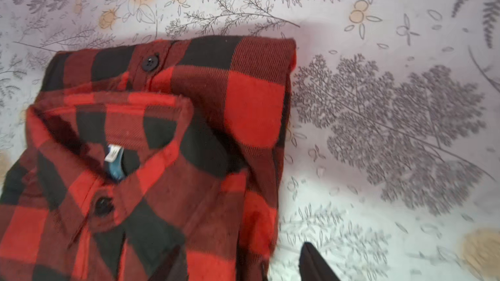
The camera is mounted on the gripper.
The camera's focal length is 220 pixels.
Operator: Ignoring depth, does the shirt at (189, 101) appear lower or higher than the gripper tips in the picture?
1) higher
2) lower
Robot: 1
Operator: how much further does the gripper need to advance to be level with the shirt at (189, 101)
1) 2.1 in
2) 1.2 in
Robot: 1
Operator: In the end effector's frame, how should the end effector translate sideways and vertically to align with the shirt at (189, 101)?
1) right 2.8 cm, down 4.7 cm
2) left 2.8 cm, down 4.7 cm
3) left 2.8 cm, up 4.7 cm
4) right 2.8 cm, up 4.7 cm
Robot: 3
